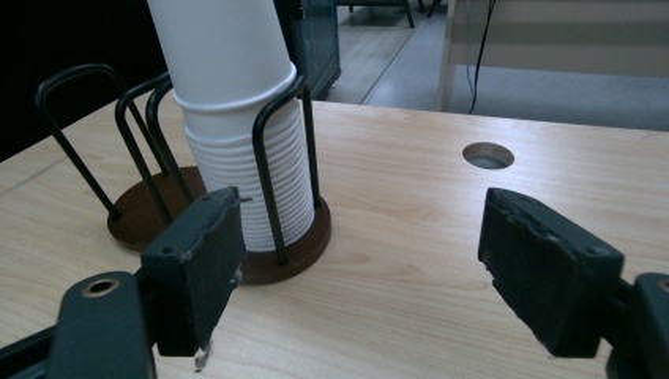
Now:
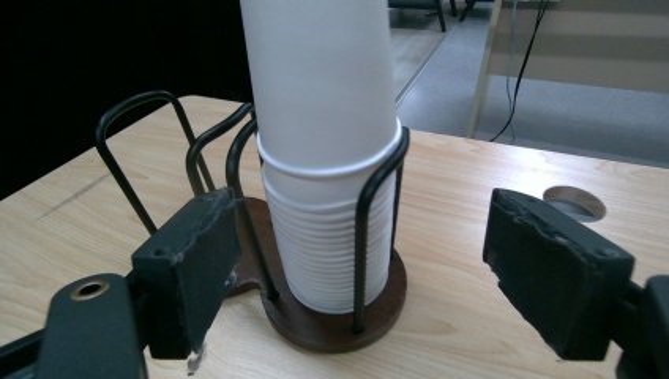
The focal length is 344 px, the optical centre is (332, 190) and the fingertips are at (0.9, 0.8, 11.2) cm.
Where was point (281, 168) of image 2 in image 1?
[190, 107]
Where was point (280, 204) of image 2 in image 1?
[195, 144]
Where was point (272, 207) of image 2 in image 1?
[192, 150]
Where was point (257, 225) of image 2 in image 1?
[190, 184]
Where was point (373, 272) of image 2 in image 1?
[289, 209]
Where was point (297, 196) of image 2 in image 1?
[206, 133]
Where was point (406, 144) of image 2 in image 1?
[297, 86]
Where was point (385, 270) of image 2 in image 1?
[308, 212]
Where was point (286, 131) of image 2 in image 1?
[189, 71]
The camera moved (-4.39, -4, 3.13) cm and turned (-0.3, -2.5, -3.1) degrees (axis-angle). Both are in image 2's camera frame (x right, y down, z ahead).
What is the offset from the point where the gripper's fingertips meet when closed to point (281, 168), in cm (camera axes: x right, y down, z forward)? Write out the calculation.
In image 1: (190, 107)
Lens distortion: small
Without the rotation = (190, 107) rotated by (0.3, 2.5, 3.1) degrees = (212, 99)
Parallax in x = 212 − 281 = -69 px
Pixels from centre = 212 − 332 = -120 px
Depth = (focal length × move right − pixels from centre × move ahead) ÷ parallax = (344 × (-4.39) − (-120) × 3.13) ÷ (-69) = (-1510.16 − (-375.6)) ÷ (-69) = -1134.56 ÷ (-69) = 16.4 cm
Right of the camera = (x − centre x) × depth ÷ focal length = (281 − 332) × 16.4 ÷ 344 = -2.4 cm
Down from the camera = (y − centre y) × depth ÷ focal length = (168 − 190) × 16.4 ÷ 344 = -1.0 cm
Offset = (right, down, depth) − fingertips = (-2.4, -1.0, 16.4) − (0.9, 0.8, 11.2) = (-3.3, -1.8, 5.2) cm
Between the fingers? no
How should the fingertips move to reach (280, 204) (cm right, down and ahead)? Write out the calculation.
In image 1: (195, 144)
Lens distortion: small
Without the rotation = (195, 144) rotated by (0.3, 2.5, 3.1) degrees = (215, 136)
Parallax in y = 136 − 204 = -68 px
Pixels from centre = 136 − 190 = -54 px
Depth = (focal length × move down − pixels from centre × move ahead) ÷ parallax = (344 × (-4) − (-54) × 3.13) ÷ (-68) = (-1376 − (-169.02)) ÷ (-68) = -1206.98 ÷ (-68) = 17.7 cm
Right of the camera = (x − centre x) × depth ÷ focal length = (280 − 332) × 17.7 ÷ 344 = -2.7 cm
Down from the camera = (y − centre y) × depth ÷ focal length = (204 − 190) × 17.7 ÷ 344 = 0.7 cm
Offset = (right, down, depth) − fingertips = (-2.7, 0.7, 17.7) − (0.9, 0.8, 11.2) = (-3.6, -0.1, 6.5) cm
Between the fingers? no
